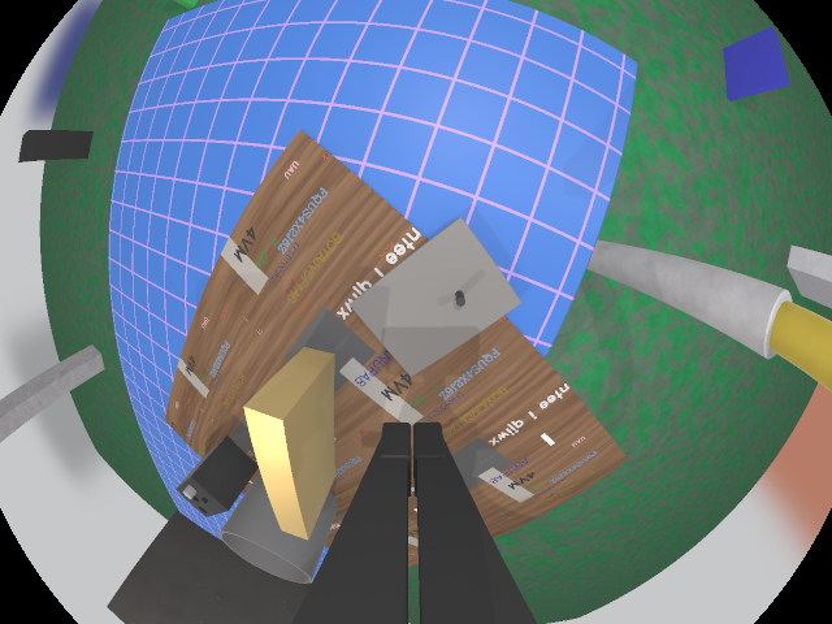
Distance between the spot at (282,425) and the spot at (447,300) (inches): 4.9
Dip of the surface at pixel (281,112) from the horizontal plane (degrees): 0
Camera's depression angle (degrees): 71
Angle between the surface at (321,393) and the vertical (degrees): 0
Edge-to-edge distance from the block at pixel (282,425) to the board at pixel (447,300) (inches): 1.6
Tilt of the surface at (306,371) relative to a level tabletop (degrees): 90
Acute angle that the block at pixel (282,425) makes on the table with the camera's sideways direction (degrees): 81
